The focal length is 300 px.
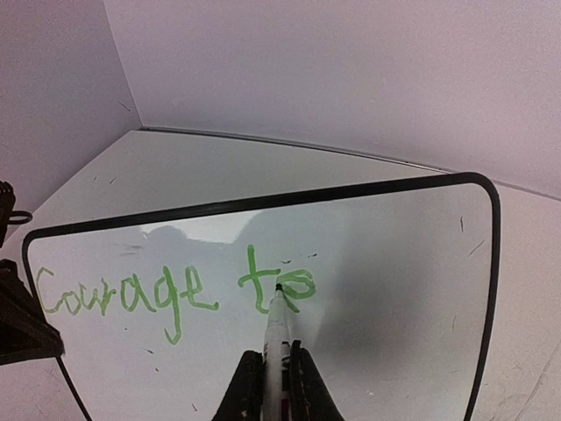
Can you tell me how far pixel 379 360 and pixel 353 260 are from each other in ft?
0.201

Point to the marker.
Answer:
(277, 320)

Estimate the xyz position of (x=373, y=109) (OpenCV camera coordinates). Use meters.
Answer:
(0.171, -0.173, 0.477)

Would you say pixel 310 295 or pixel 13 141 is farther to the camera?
pixel 13 141

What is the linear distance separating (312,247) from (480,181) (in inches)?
3.62

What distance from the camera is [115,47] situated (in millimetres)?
626

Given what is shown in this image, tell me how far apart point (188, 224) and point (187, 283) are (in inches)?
1.19

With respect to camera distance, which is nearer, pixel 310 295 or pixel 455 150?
pixel 310 295

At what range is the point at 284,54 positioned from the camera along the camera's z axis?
1.582 feet

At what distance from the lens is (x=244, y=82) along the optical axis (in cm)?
55.6

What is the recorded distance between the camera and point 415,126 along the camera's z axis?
1.513 feet

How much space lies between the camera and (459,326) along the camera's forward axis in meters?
0.135

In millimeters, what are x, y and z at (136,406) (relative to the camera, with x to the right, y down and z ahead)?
(-94, 134, 162)

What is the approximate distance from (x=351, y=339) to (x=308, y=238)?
0.195 feet

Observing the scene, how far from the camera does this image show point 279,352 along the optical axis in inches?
3.45

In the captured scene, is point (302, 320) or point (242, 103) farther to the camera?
point (242, 103)

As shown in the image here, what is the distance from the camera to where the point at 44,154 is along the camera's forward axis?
0.536 metres

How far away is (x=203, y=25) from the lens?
50.2cm
